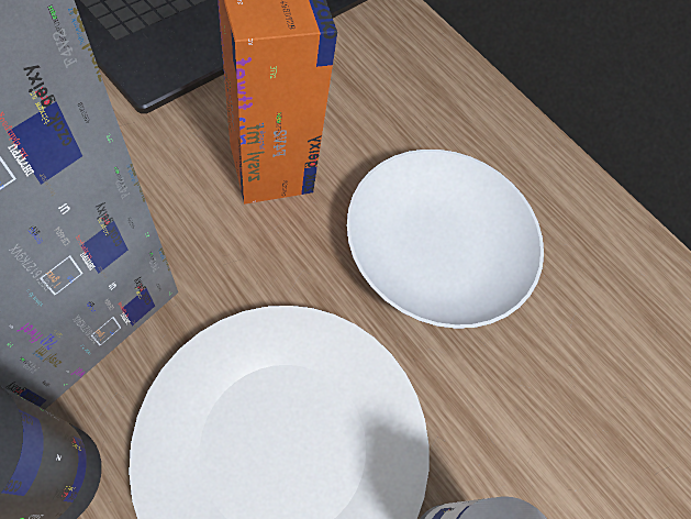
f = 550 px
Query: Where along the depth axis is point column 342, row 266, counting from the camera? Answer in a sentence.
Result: The depth of point column 342, row 266 is 505mm.
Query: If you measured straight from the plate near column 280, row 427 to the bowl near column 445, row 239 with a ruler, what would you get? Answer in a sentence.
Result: Measured point to point, the plate near column 280, row 427 and the bowl near column 445, row 239 are 230mm apart.
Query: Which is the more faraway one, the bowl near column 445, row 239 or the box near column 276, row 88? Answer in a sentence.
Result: Comparing the bowl near column 445, row 239 with the box near column 276, row 88, the object at greater depth is the bowl.
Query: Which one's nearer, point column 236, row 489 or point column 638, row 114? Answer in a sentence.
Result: Of the two, point column 236, row 489 and point column 638, row 114, the one nearest the camera is point column 236, row 489.
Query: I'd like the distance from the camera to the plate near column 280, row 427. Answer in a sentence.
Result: As far as I can tell, the plate near column 280, row 427 is 433mm from the camera.
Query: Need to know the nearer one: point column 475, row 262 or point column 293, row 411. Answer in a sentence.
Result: Depth-wise, of point column 475, row 262 and point column 293, row 411, the nearer is point column 293, row 411.
